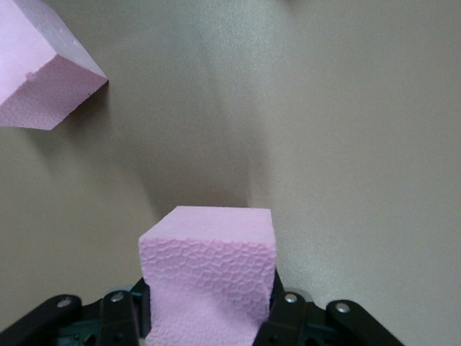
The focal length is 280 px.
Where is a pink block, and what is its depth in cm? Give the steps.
Position in the image: (209, 257)
Edge pixels: (143, 276), (274, 276)
Span in the image = 274 - 143 = 131 px
Real span: about 5.6 cm
Depth = focal length * real span / span in the image = 280 * 5.6 / 131 = 12.0 cm
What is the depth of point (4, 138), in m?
0.213
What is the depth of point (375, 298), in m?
0.216
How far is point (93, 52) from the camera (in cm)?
20.4
